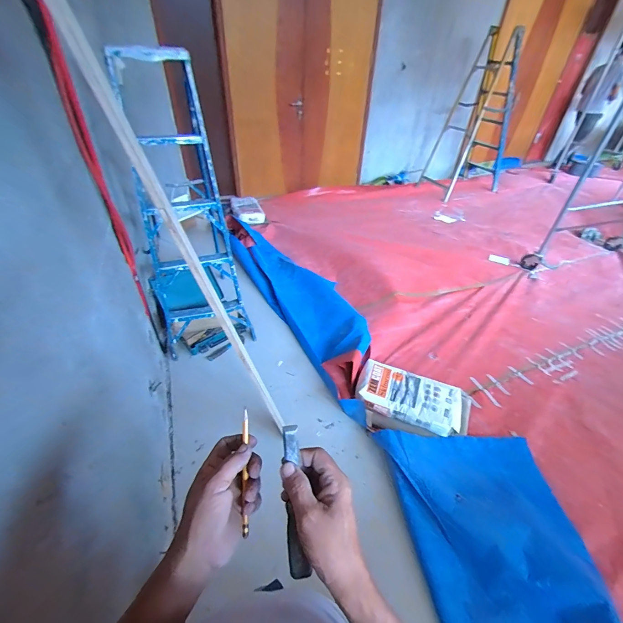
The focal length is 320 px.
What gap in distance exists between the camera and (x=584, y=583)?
107.4 centimetres

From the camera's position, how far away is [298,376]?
1872mm

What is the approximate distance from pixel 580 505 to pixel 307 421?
1.259 m

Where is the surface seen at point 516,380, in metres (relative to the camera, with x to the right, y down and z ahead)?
(1.208, 0.407, 1.881)

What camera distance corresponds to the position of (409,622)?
1.146 meters

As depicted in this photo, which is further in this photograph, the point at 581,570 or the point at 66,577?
the point at 581,570

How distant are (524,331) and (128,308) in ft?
7.905

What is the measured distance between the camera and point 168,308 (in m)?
1.901

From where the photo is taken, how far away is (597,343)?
215.0cm

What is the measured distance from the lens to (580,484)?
4.788 feet

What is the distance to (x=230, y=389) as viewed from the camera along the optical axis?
176.0 centimetres

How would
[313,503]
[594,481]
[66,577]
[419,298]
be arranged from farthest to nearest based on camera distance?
[419,298] > [594,481] > [66,577] > [313,503]

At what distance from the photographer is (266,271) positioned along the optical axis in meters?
2.605

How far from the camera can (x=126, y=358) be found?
126.9cm

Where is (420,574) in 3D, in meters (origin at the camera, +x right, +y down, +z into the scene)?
(0.415, 1.001, 1.213)

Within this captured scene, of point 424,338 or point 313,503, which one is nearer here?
point 313,503

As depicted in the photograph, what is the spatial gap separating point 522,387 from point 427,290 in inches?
36.93

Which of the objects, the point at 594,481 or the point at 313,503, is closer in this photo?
the point at 313,503

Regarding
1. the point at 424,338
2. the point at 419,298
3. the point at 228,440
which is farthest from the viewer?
the point at 419,298

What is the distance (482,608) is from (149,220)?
2.143m

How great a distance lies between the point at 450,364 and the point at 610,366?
1.033 metres

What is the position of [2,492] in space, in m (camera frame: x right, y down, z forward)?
(-0.428, 0.251, 0.442)

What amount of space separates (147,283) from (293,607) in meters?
1.851
